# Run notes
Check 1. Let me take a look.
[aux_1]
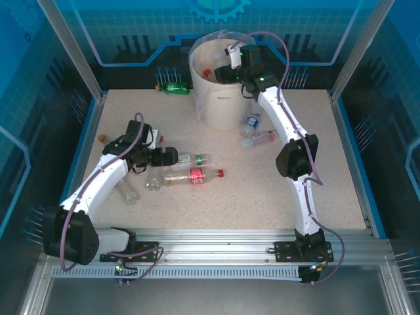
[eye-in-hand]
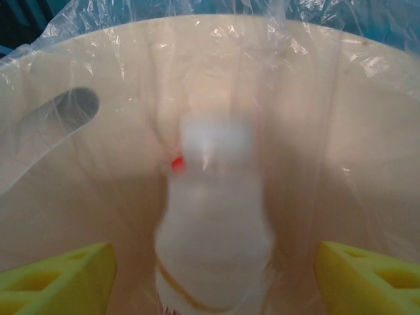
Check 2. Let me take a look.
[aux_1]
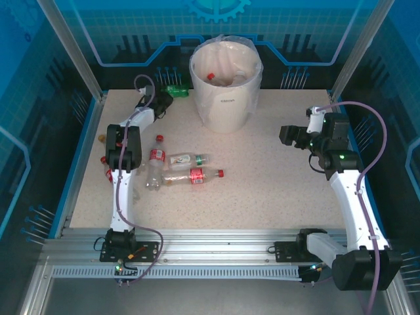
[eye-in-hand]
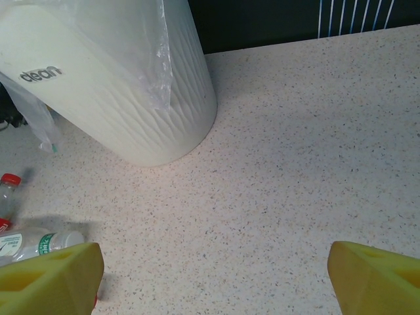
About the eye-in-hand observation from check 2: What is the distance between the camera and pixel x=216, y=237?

It's roughly 35.7 cm from the lens.

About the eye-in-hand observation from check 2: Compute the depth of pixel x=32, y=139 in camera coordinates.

I'd estimate 59.0 cm.

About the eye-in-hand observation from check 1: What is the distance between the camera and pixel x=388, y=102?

About 13.8 cm.

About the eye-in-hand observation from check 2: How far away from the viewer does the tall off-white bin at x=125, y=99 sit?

I'd say 29.2 cm.

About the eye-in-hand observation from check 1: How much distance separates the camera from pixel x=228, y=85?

Close to 18.0 cm.

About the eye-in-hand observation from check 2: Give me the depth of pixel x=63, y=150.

53.9 cm from the camera.

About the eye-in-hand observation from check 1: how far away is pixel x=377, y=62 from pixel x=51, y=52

Somewhere around 17.6 cm.

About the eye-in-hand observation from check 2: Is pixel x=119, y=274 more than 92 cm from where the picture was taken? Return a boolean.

false

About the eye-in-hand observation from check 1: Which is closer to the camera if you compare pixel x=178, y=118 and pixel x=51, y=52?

Pixel x=51, y=52 is nearer the lens.

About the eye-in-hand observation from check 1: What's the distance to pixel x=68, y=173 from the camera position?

It's 17.7 cm away.

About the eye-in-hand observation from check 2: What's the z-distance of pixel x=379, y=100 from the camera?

About 38.6 cm from the camera.

